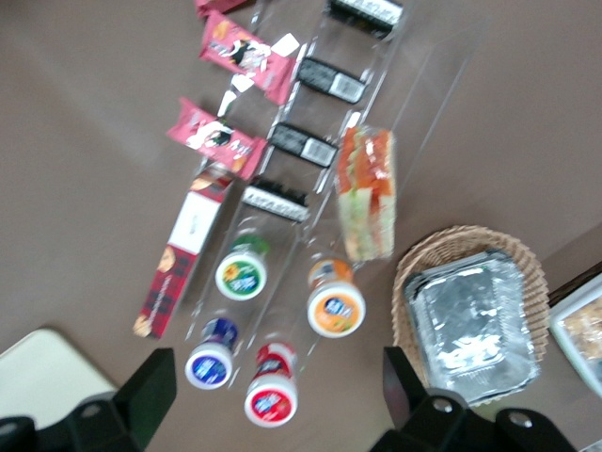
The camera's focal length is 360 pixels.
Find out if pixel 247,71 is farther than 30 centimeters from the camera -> Yes.
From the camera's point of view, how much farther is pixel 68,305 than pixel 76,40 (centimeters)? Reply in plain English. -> Something like 11.4 centimeters.
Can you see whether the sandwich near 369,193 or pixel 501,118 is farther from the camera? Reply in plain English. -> Pixel 501,118 is more distant.
